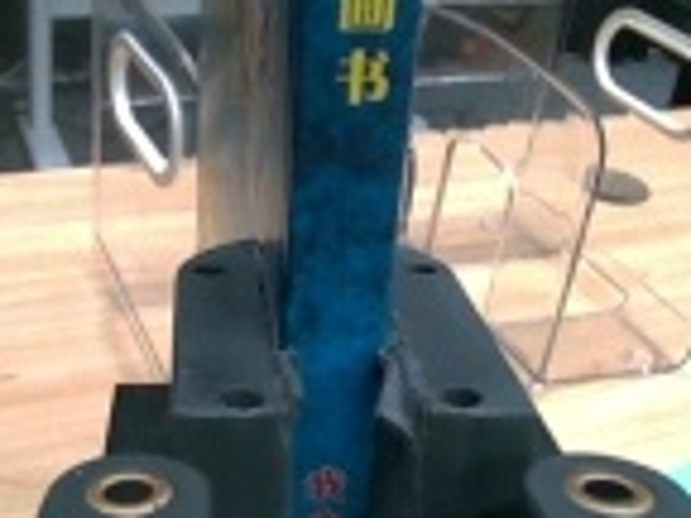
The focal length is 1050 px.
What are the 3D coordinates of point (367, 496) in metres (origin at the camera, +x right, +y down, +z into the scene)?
(0.002, 0.020, 0.091)

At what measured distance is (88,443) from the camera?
15.32 inches

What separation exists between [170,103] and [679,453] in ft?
0.813

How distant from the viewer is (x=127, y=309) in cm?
44.4

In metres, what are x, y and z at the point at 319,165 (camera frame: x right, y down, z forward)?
(-0.002, -0.007, 0.081)

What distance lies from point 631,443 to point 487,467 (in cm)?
38.0

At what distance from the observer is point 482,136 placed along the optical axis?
469 millimetres

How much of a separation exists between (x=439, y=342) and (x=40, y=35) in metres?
1.885

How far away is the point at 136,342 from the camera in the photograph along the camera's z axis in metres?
0.437

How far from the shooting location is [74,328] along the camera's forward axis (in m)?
0.450

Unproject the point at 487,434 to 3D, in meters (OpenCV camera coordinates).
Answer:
(0.010, 0.013, 0.080)

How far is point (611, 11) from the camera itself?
50.4cm

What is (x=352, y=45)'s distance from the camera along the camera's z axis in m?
0.078

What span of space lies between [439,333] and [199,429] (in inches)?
0.99

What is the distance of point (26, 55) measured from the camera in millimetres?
1869

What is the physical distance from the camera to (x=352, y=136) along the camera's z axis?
81 mm

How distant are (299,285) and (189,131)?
0.291 m

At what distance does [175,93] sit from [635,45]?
250 millimetres
